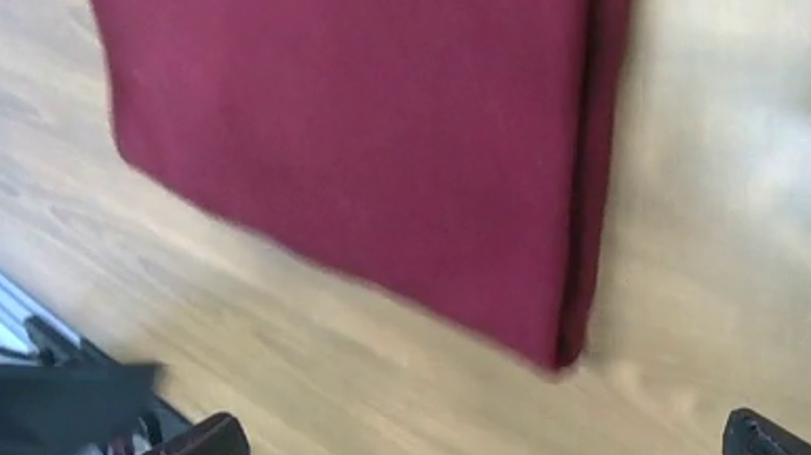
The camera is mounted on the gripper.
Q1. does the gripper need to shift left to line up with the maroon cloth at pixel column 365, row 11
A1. Yes.

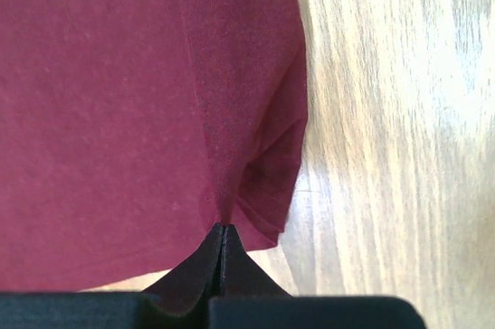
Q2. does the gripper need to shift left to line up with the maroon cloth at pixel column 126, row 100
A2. Yes.

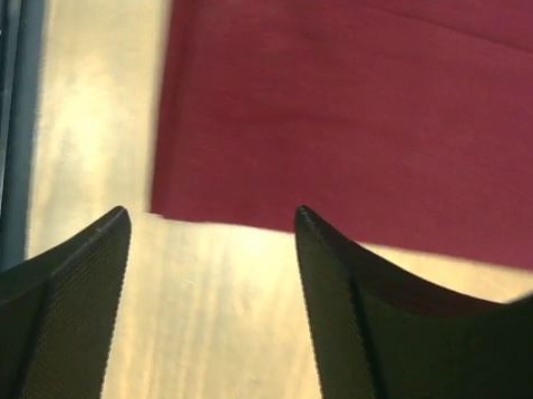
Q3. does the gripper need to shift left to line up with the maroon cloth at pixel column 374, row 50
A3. No.

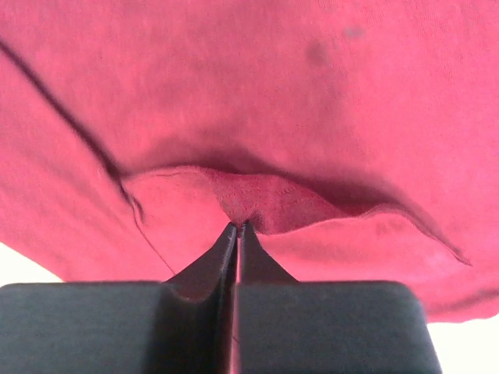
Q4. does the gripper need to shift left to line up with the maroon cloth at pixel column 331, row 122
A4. No.

